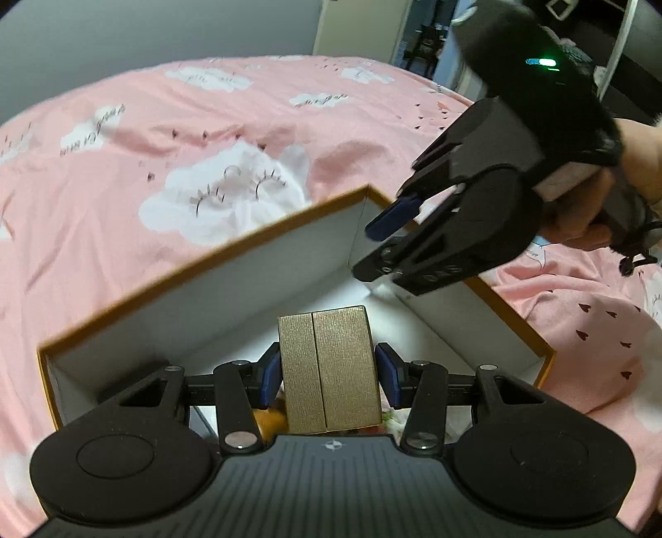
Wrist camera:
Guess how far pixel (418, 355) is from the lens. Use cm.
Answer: 27.5 centimetres
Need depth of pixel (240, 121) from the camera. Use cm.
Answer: 50.1 centimetres
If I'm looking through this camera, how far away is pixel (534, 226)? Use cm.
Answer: 10.5 centimetres
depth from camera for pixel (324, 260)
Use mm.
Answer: 303 millimetres
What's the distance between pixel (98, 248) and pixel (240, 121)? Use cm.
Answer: 35.1 centimetres
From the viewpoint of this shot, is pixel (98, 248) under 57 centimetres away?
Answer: yes
